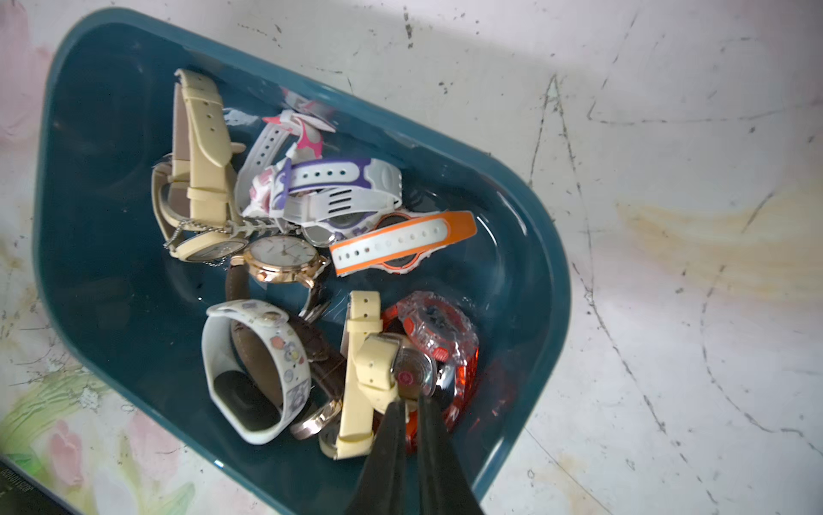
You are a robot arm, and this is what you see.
Based on the photo, which is closer to the gripper's fingertips: the storage box located at x=103, y=133 or the rose-gold watch located at x=280, y=258? rose-gold watch
Which one, the cream watch located at x=369, y=369 or the orange-and-white watch located at x=400, y=241, is closer to the gripper's fingertips? cream watch
To close up the space between the gripper and the red translucent watch located at x=438, y=330, which way should the gripper move sideways? right
Tell me whether the red translucent watch located at x=438, y=330 needs to go down or up in the image to reach the orange-and-white watch located at x=400, y=241. up
